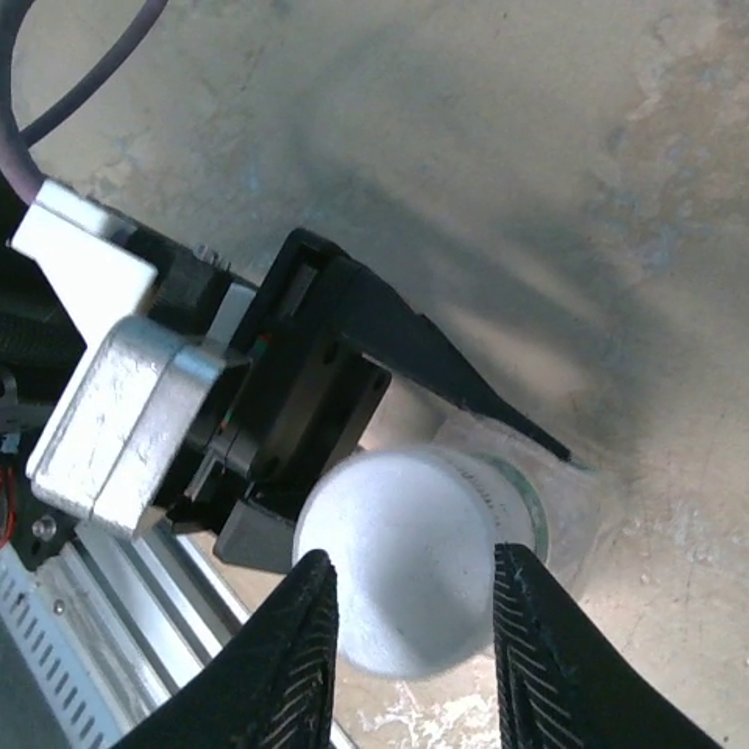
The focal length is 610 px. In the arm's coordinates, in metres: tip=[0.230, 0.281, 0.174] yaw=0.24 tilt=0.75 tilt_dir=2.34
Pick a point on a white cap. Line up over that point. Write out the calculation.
White cap: pixel (406, 593)
Spot straight below the gripper: (426, 575)
Gap right in the image ≈ -0.003 m
Gap up in the image ≈ -0.003 m
Image right, in the arm's axes = (cos(yaw), sin(yaw)) = (cos(0.24), sin(0.24)) = (0.971, 0.238)
Image up, in the arm's axes = (-sin(yaw), cos(yaw)) = (-0.238, 0.971)
Move = gap right × image right + gap up × image up = -0.003 × (0.971, 0.238) + (-0.003) × (-0.238, 0.971) = (-0.002, -0.004) m
Goal = tip + move = (0.230, 0.281) + (-0.002, -0.004) = (0.228, 0.277) m
Length of the move = √((-0.002)² + (-0.004)²) = 0.004 m
Lined up to begin with (within 0.02 m)? 0.004 < 0.02, so yes
